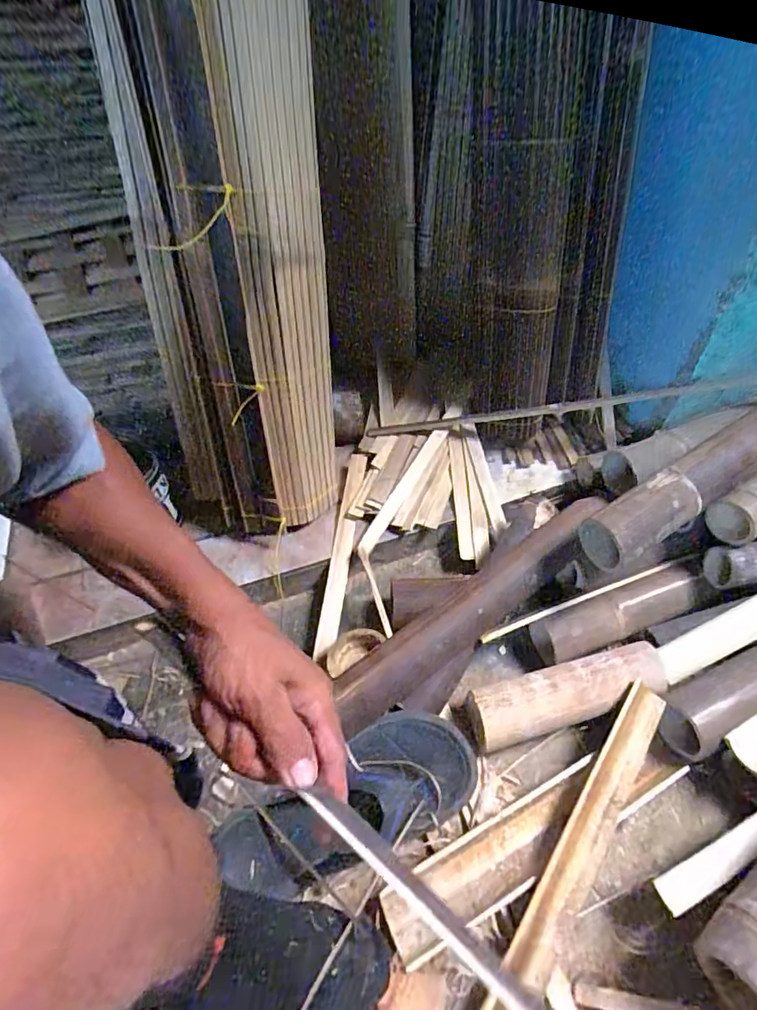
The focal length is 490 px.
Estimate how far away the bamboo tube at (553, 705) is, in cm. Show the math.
Edges: (469, 728), (661, 664)
Real size: about 24.8 cm
Size in pixels = sqrt((661 - 469)^2 + (728 - 664)^2) = 202 px
Distance = focal length * real size / size in pixels = 490 * 24.8 / 202 = 60.2 cm
